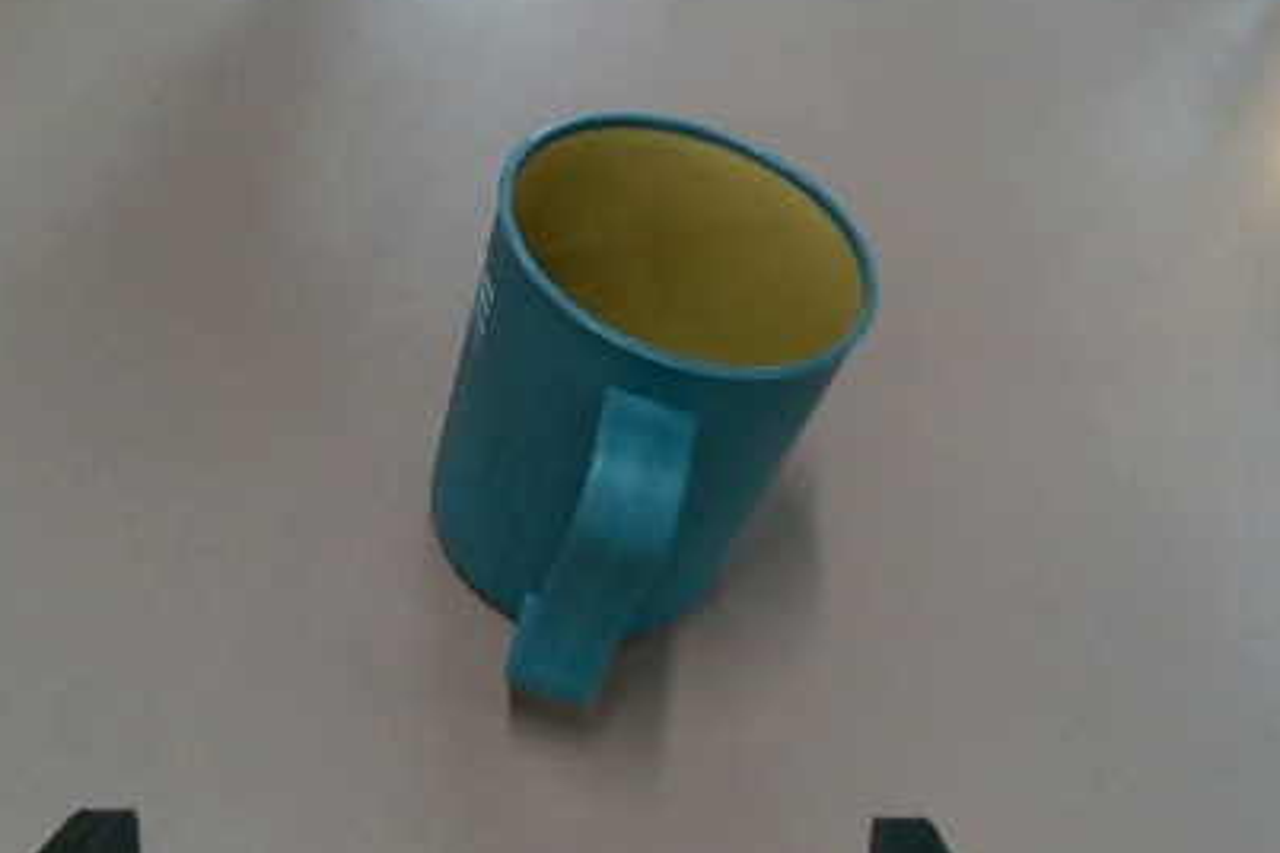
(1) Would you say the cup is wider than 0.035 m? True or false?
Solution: true
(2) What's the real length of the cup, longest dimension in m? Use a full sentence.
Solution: Tip to tip, the cup measures about 0.118 m.
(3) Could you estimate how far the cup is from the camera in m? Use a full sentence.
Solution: The estimated depth of the cup from the camera is 0.225 m.
